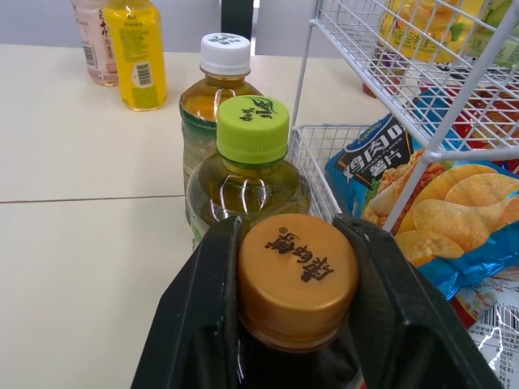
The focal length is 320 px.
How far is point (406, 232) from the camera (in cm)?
20.9
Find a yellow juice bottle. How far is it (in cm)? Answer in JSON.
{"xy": [132, 19], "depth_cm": 35.3}
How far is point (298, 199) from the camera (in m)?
0.144
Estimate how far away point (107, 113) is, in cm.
41.6
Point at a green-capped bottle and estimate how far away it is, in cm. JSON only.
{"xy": [247, 180], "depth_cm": 13.4}
